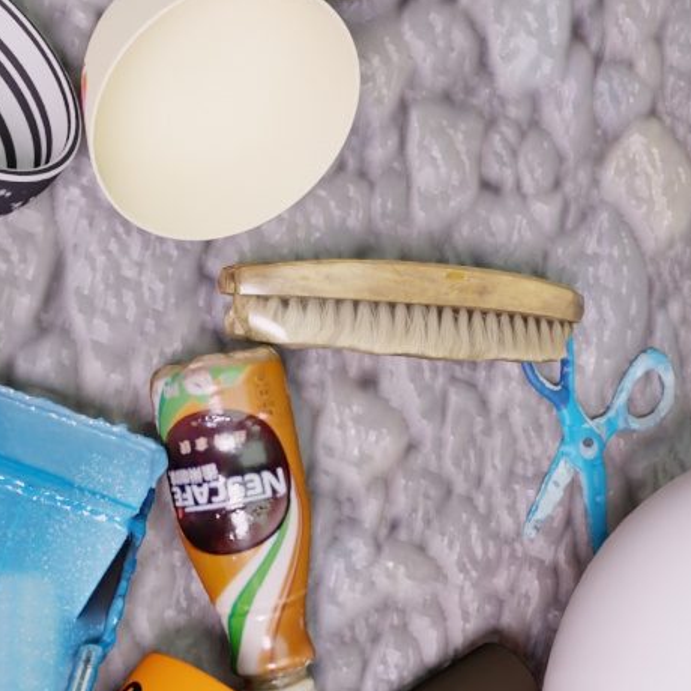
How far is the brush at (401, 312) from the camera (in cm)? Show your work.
Edge pixels: (218, 288), (581, 318)
Physical span across the line of sight ~ 17.0 cm
Span in pixels = sqrt((581 - 218)**2 + (318 - 288)**2) = 364 px
Focal length ~ 1380 px
Distance from the camera = focal length * physical span / span in pixels = 1380 * 17.0 / 364 = 64.5 cm
